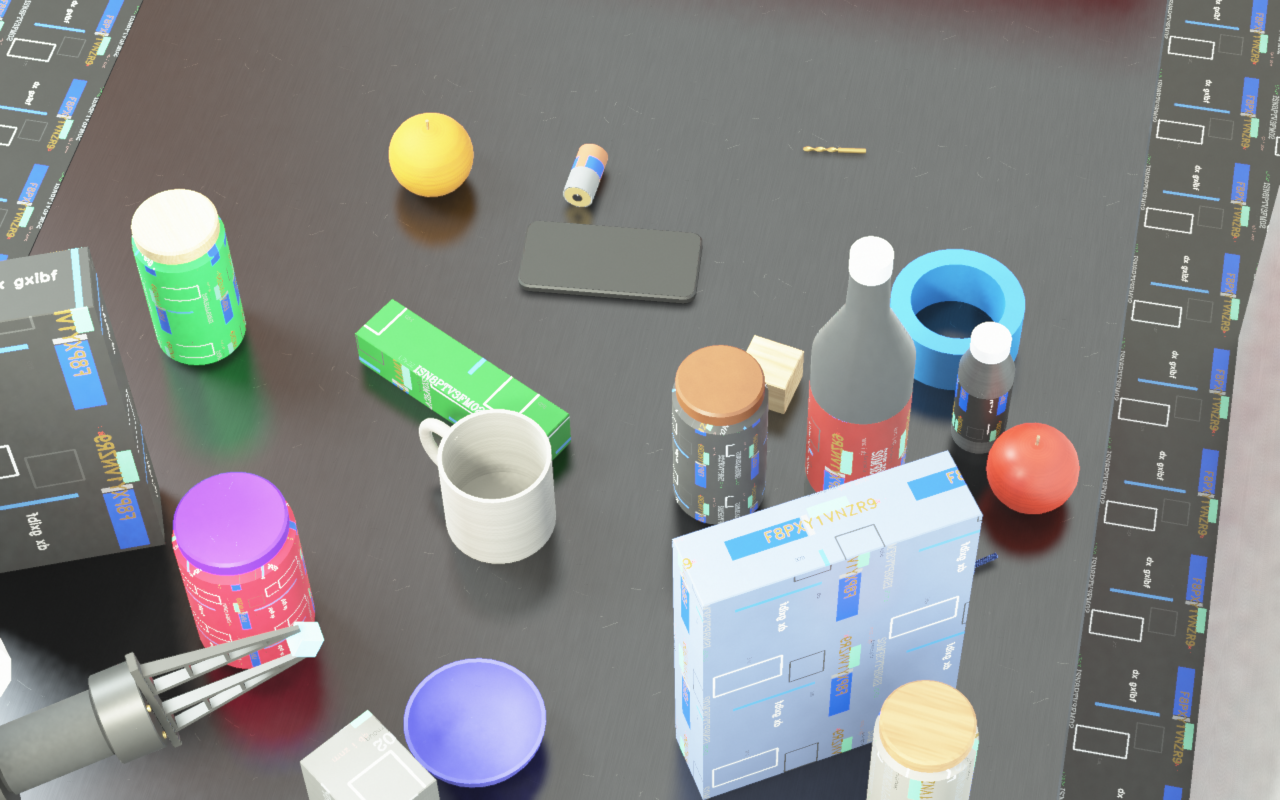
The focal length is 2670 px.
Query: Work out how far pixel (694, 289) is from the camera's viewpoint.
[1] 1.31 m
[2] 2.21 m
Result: [2] 2.21 m
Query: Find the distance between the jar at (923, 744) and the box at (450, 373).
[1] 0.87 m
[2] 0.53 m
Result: [2] 0.53 m
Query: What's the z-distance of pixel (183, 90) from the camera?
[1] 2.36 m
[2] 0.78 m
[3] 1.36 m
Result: [1] 2.36 m
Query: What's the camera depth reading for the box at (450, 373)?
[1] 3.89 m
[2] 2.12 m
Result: [2] 2.12 m
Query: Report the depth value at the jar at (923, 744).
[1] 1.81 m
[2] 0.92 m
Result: [1] 1.81 m
